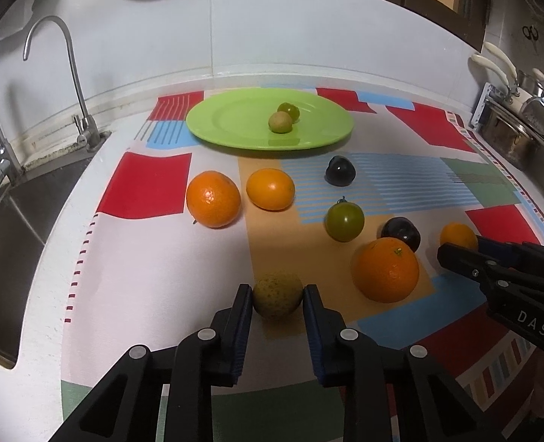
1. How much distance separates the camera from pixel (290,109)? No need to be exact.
27 cm, roughly.
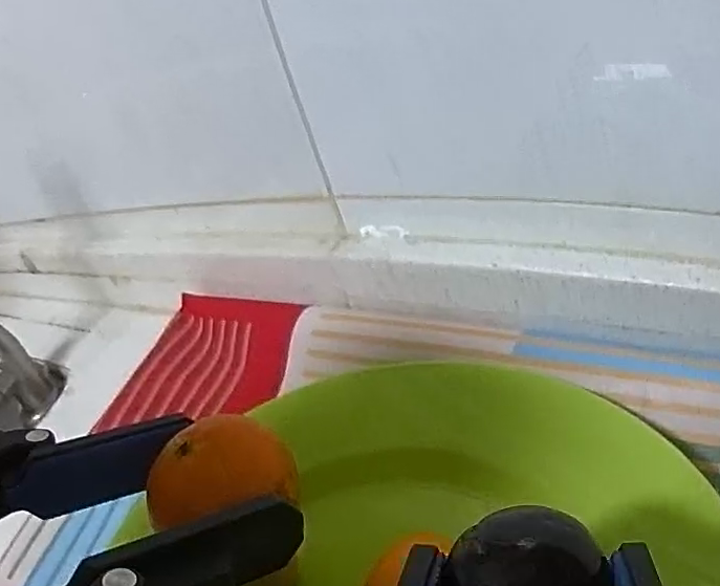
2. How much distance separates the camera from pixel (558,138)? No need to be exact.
19 cm, roughly.
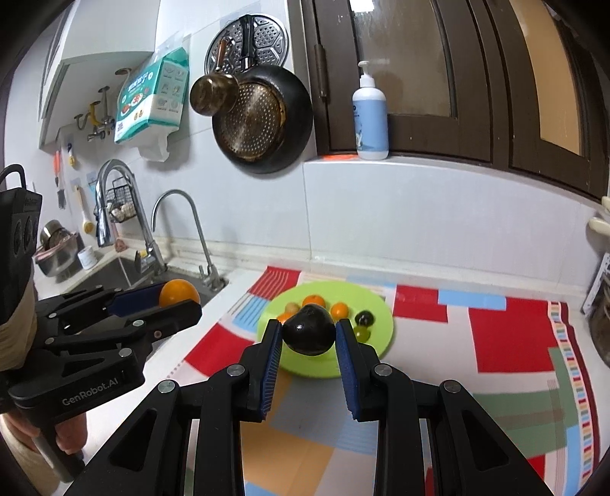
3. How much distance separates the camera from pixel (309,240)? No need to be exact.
49 cm, roughly.
